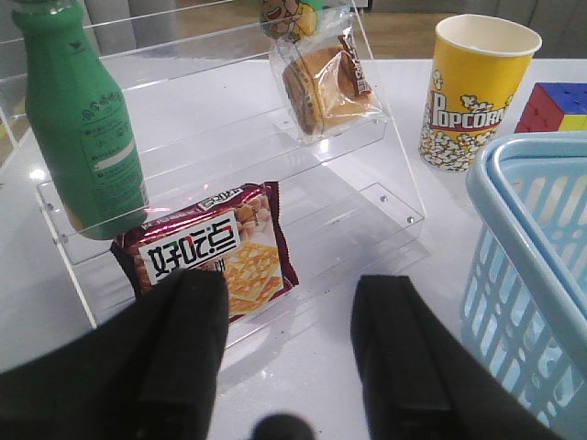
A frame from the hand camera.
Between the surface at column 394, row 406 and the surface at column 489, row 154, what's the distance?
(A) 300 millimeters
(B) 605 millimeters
(A)
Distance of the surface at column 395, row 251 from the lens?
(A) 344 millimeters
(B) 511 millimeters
(B)
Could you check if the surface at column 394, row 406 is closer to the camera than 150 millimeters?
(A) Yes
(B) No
(A)
